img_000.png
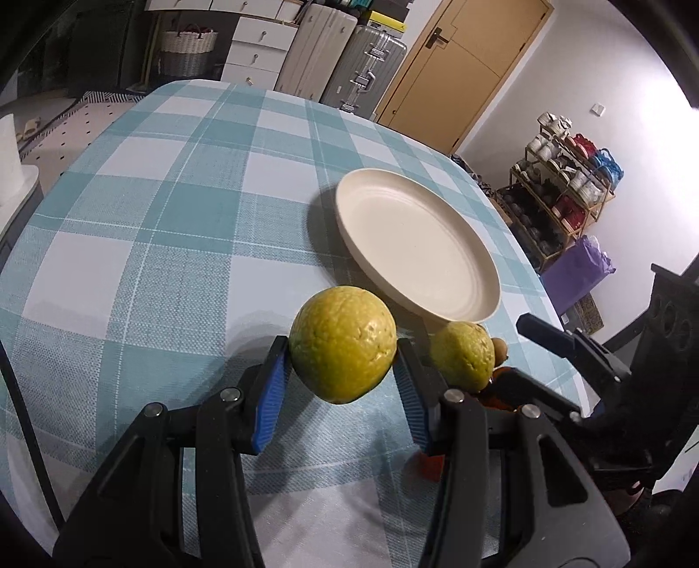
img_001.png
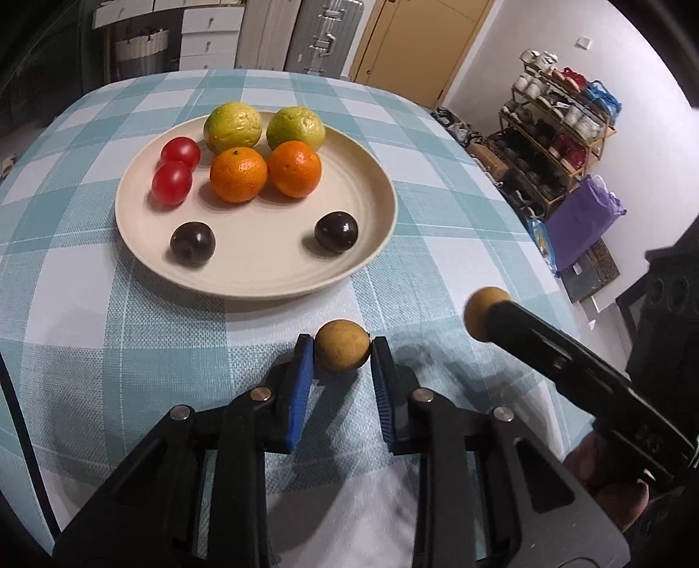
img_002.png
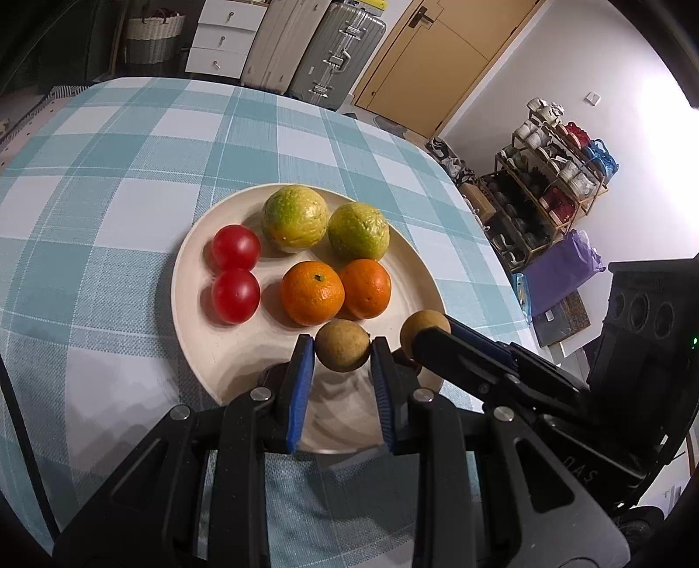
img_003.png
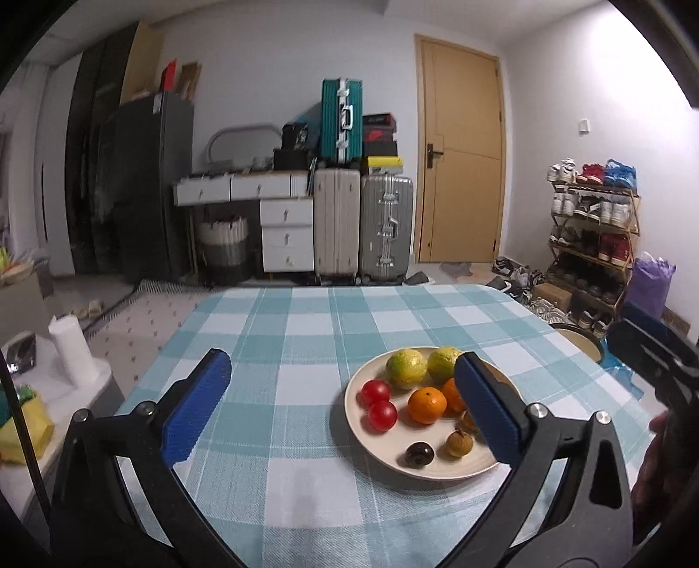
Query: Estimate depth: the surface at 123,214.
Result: 146.5 cm.
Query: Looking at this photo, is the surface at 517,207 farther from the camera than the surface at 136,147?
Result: Yes.
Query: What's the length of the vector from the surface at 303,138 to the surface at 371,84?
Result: 87.1 cm.
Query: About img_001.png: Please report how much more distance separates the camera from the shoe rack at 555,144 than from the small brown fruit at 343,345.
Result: 87.5 cm.
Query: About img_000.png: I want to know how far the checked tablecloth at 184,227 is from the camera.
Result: 16.9 cm.
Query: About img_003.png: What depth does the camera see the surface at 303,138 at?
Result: 156.8 cm.
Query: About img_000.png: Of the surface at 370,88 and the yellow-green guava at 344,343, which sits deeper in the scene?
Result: The surface at 370,88.
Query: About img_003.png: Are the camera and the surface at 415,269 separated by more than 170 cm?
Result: Yes.
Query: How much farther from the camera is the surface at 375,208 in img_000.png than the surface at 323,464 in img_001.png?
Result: 17.1 cm.
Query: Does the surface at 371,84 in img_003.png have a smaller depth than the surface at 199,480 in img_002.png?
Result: No.
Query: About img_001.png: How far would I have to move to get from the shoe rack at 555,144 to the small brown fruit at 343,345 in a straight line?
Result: 162.9 cm.
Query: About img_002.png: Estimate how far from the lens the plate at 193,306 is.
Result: 13.6 cm.
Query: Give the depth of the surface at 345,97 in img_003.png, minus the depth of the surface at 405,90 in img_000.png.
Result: -33.5 cm.
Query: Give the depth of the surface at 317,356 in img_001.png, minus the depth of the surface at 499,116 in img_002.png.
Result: -153.2 cm.
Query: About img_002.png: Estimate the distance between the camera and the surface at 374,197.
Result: 30.6 cm.
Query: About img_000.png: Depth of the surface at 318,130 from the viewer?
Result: 36.2 cm.
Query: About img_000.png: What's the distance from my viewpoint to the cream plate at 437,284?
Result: 24.4 cm.
